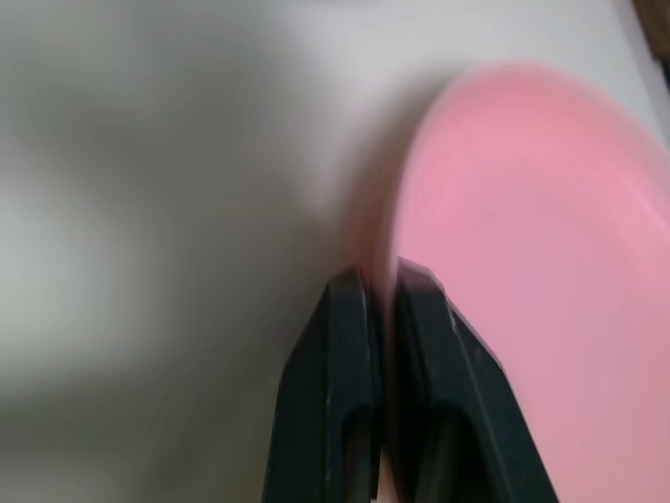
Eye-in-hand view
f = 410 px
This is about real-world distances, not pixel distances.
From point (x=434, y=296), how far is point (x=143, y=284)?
A string stretched from point (x=434, y=296) to point (x=143, y=284) would measure 0.057 m.
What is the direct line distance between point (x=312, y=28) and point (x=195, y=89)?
The 3D distance between point (x=312, y=28) and point (x=195, y=89) comes to 0.046 m.
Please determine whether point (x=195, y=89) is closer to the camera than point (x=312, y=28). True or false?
True
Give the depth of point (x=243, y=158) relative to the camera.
Point (x=243, y=158) lies at roughly 0.102 m from the camera.
